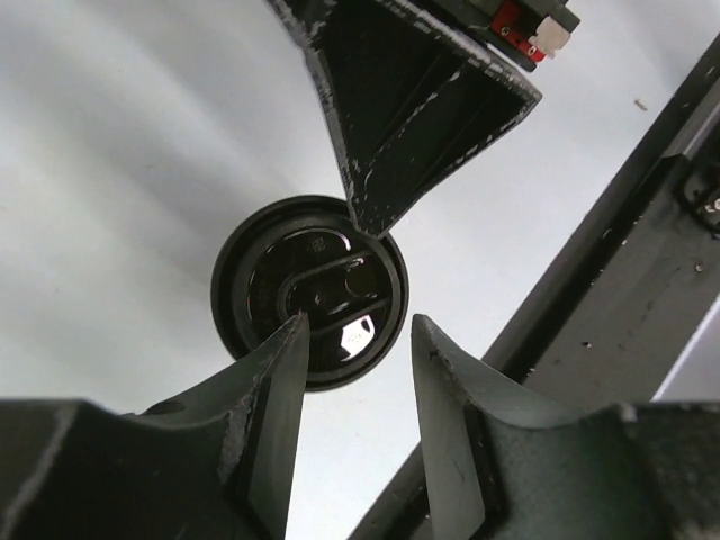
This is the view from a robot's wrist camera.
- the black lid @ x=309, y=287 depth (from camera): 0.186 m.
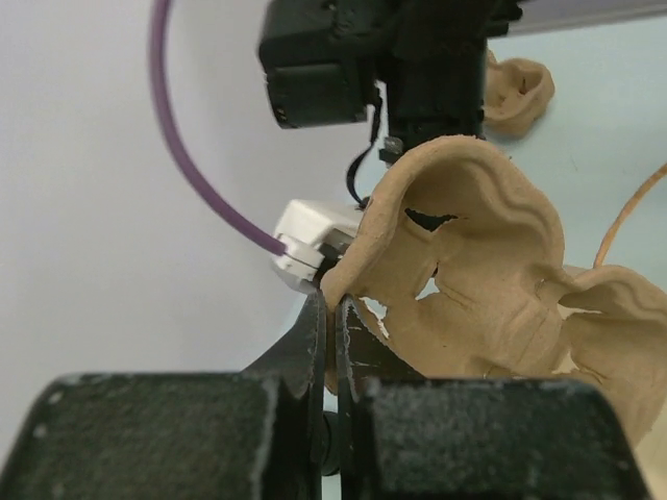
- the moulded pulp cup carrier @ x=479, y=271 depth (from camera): 0.187 m.
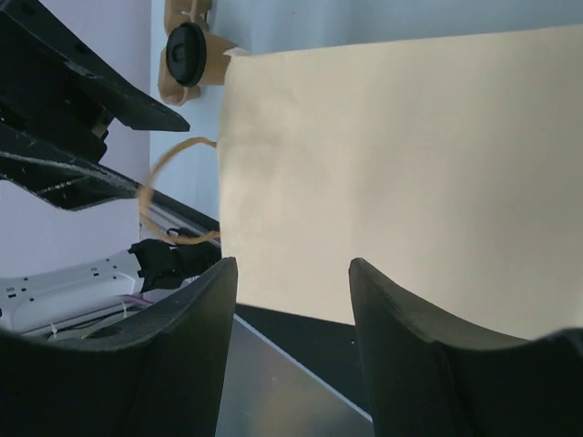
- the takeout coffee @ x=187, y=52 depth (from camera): 0.495 m.
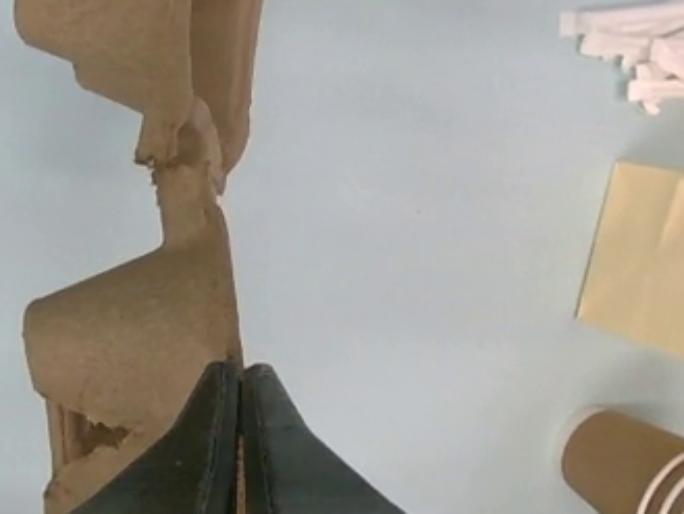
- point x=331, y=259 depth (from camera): 0.479 m.
